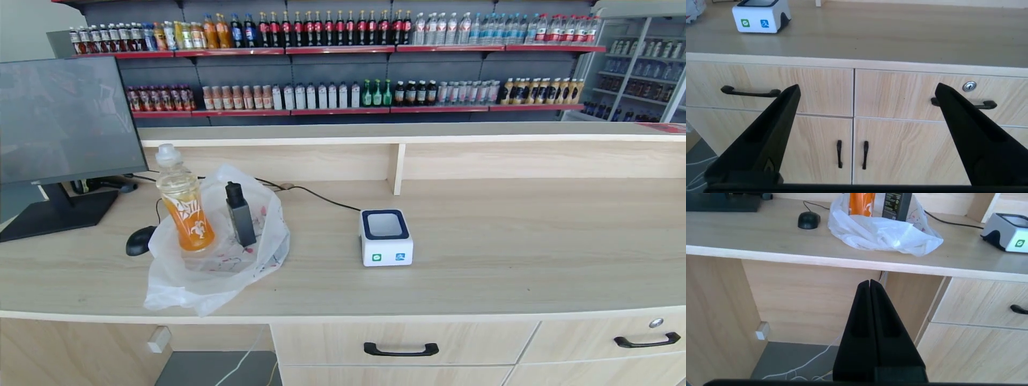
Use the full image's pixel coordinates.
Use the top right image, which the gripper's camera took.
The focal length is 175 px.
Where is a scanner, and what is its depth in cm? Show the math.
Pixel: (761, 15)
Edges: (733, 16), (790, 16)
Size in pixels = 790 - 733 = 57 px
True size ≈ 11.7 cm
Distance = focal length * true size / size in pixels = 175 * 11.7 / 57 = 35.9 cm
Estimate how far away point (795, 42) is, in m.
0.33
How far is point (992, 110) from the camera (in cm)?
36.0
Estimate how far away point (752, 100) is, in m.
0.37
